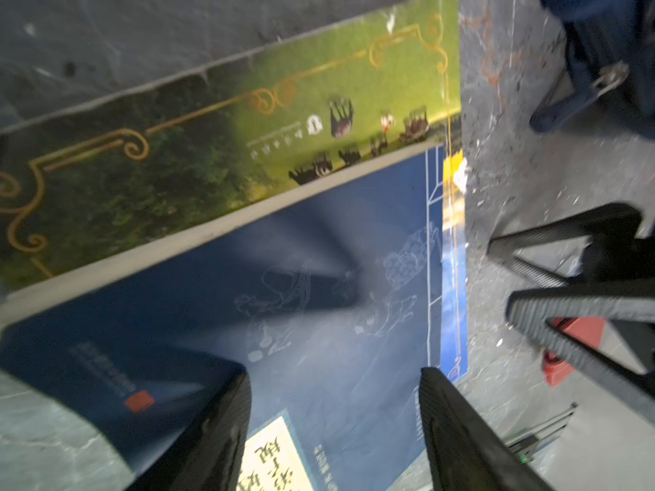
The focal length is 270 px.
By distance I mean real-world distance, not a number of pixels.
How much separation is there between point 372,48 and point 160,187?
75mm

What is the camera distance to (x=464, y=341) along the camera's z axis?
0.175 m

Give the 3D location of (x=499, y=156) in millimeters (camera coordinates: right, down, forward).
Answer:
(96, -47, 149)

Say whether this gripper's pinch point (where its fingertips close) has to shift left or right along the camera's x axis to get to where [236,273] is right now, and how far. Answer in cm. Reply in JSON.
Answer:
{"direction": "left", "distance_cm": 2.8}

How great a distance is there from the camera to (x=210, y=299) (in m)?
0.076

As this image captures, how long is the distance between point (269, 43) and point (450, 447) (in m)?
0.113

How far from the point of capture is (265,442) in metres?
0.102

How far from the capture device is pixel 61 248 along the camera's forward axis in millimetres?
71

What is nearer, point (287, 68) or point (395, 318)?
point (287, 68)

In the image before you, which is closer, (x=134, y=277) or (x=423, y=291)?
(x=134, y=277)

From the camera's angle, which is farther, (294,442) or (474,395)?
(474,395)

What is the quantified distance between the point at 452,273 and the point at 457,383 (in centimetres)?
12.4

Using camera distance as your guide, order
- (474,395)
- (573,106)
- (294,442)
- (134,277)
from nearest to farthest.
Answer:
(134,277) < (294,442) < (573,106) < (474,395)

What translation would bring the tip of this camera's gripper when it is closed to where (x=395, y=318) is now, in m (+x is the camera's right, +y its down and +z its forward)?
(0.027, -0.018, 0.024)

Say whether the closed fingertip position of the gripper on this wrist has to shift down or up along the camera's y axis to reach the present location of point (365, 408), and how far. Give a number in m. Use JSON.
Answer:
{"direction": "down", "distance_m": 0.023}

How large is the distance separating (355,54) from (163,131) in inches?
2.36

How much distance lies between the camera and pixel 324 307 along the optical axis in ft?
0.315

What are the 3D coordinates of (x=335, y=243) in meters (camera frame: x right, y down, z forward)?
(0.003, -0.001, 0.089)

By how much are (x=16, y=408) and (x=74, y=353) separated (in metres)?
0.039

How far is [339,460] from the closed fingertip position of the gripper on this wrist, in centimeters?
5.7

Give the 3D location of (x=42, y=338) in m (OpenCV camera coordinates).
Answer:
(-0.064, 0.020, 0.064)

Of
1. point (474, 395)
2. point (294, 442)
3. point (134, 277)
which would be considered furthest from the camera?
point (474, 395)

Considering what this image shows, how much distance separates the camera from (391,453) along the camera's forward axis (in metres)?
0.156

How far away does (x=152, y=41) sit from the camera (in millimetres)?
68

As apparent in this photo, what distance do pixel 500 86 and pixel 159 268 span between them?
16.2cm

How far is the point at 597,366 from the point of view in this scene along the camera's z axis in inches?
4.94

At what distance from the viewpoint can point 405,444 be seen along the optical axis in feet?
0.527
